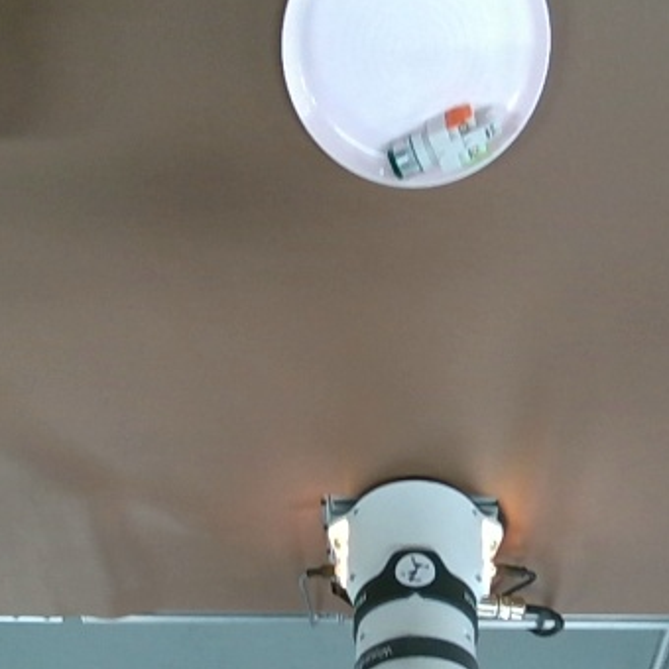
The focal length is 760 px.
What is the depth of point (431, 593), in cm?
69.2
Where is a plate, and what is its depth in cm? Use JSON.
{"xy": [380, 24], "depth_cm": 52.3}
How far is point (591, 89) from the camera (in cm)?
55.0
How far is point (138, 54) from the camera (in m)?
0.543
